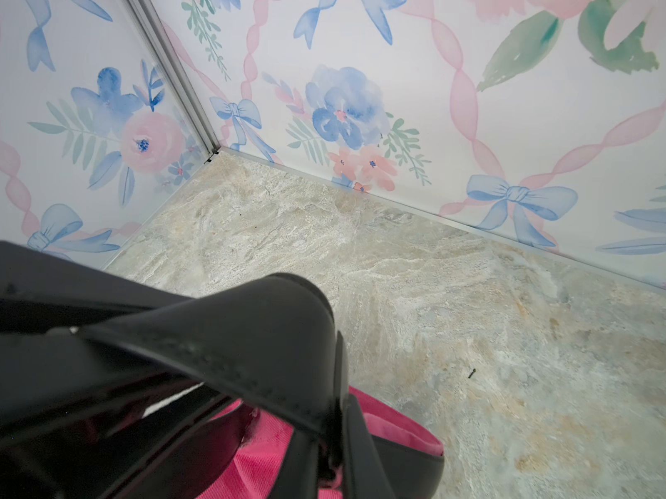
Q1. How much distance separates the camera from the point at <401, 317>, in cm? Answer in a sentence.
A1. In camera coordinates, the point at <401, 317> has a depth of 43.1 centimeters.

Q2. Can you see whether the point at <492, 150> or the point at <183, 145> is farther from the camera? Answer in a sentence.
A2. Comparing the point at <183, 145> and the point at <492, 150>, the more distant object is the point at <183, 145>.

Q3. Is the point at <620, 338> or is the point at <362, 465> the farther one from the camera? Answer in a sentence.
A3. Out of the point at <620, 338> and the point at <362, 465>, the one further from the camera is the point at <620, 338>.

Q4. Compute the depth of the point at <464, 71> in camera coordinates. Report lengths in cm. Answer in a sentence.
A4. Looking through the camera, the point at <464, 71> is about 35.3 centimeters away.

